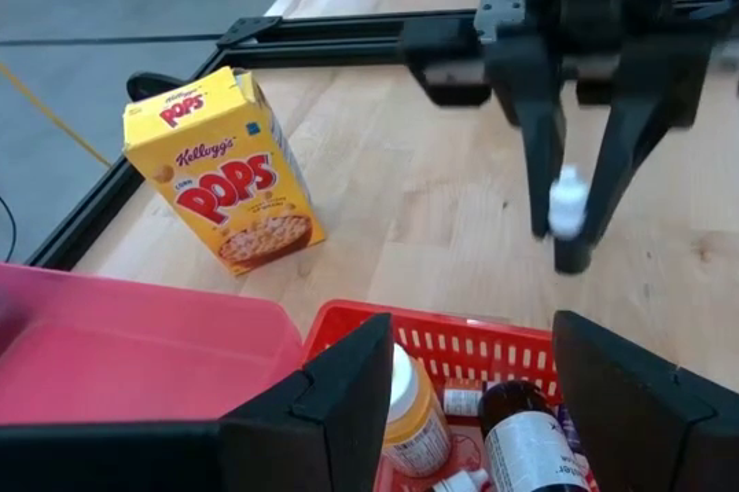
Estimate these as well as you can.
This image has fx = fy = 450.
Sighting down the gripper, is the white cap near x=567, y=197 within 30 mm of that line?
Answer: no
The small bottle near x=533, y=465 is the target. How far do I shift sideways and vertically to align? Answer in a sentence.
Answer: The lateral and vertical move bringing the gripper in line with the small bottle near x=533, y=465 is 29 mm to the right and 79 mm down.
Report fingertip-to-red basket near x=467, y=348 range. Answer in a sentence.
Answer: Measured at the fingertips, my distance to the red basket near x=467, y=348 is 111 mm.
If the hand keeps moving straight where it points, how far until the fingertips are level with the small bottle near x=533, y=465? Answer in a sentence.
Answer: In the pointing direction, the distance still to close between the jaws and the small bottle near x=533, y=465 is 34 mm.
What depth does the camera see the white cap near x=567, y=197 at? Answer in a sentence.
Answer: From where the picture was taken, the white cap near x=567, y=197 is about 172 mm away.
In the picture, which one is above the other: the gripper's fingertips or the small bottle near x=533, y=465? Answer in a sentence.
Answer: The gripper's fingertips appear above the small bottle near x=533, y=465 in the picture.
